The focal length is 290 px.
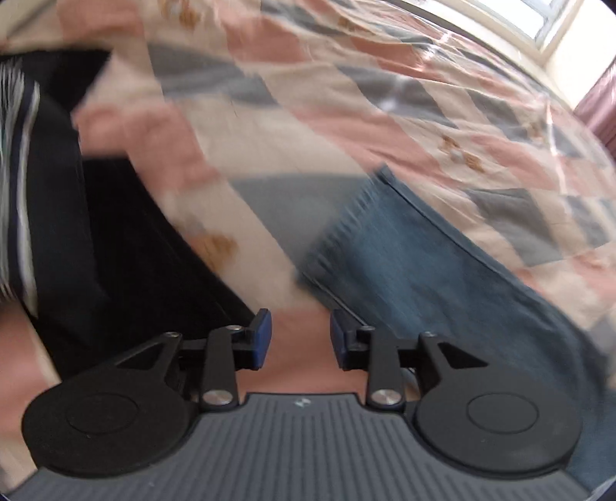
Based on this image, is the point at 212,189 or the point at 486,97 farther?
the point at 486,97

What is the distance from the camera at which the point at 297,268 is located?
208 mm

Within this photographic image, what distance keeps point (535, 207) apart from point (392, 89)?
0.255 meters

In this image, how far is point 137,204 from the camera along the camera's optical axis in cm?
20.6

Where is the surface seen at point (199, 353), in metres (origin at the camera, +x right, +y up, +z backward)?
(-0.034, -0.034, -0.088)

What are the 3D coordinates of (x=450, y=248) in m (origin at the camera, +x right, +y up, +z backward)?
(0.134, 0.002, -0.243)

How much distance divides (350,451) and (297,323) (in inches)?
5.82

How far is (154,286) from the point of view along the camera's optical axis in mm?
188

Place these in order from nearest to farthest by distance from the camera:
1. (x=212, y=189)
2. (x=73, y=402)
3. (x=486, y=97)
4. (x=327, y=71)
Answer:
1. (x=73, y=402)
2. (x=212, y=189)
3. (x=327, y=71)
4. (x=486, y=97)

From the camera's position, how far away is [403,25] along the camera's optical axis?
0.450 meters

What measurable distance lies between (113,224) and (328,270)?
171 millimetres

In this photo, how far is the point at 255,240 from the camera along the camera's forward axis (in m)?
0.211

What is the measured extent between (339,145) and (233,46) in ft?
0.727

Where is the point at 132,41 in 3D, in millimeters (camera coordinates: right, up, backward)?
(-210, 257, -244)

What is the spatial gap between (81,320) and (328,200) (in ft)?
0.704

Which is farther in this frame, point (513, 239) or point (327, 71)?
point (327, 71)

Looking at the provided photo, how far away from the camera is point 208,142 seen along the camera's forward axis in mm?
245

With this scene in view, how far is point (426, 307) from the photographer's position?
8.48 inches

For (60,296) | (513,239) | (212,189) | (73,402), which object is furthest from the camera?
(513,239)

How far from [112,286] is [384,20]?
642mm

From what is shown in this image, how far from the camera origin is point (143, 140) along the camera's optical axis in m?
0.229

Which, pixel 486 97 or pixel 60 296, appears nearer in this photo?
pixel 60 296

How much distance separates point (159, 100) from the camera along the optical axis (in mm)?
256
